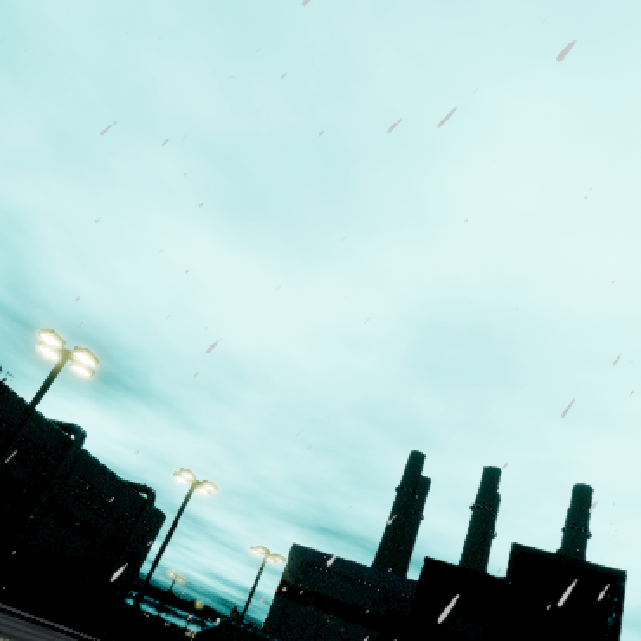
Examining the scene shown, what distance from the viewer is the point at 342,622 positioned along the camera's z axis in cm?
3080

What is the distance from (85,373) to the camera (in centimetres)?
1993

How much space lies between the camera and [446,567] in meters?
16.6

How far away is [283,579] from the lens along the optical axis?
33152mm

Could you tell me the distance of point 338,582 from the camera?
32442 mm
